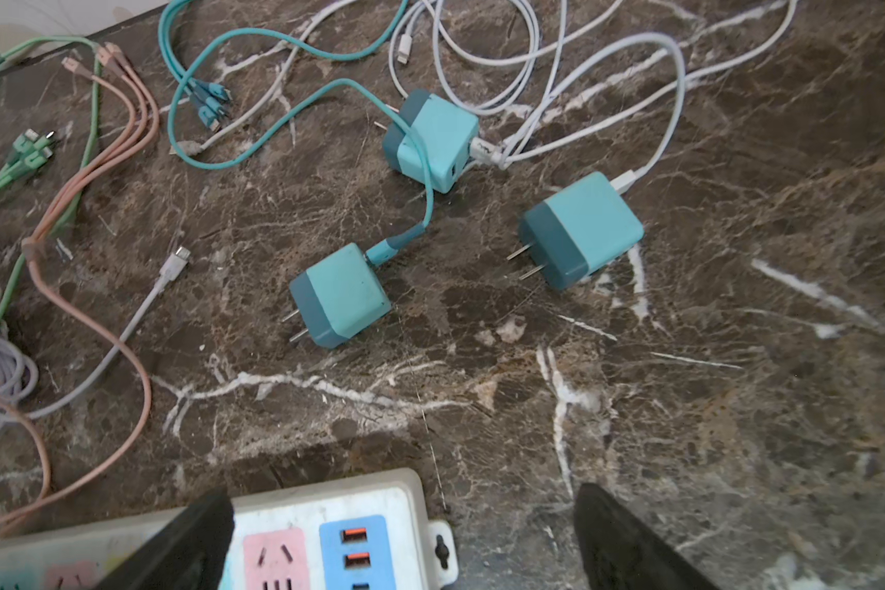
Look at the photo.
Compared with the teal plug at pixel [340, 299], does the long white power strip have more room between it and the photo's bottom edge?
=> no
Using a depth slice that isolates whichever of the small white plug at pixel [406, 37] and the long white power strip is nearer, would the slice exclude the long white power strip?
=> no
